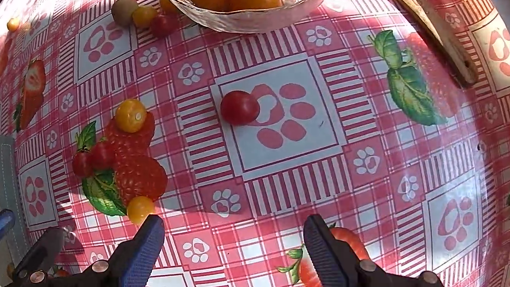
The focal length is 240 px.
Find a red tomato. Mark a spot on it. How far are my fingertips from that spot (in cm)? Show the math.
Where the fingertips would meet: at (235, 222), depth ≈ 12.9 cm
Red tomato: at (239, 107), depth ≈ 14.1 cm
Ahead = object depth − fingertip depth = 14.1 − 12.9 = 1.2 cm
Right of the fingertips ≈ 0.3 cm
Down from the fingertips ≈ -6.6 cm
Distance = √(ahead² + right² + down²) = √(1.2² + 0.3² + (-6.6)²) = 6.7 cm
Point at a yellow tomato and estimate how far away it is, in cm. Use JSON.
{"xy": [140, 208], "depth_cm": 15.2}
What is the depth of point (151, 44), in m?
0.174
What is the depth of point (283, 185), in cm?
15.2
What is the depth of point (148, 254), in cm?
9.2
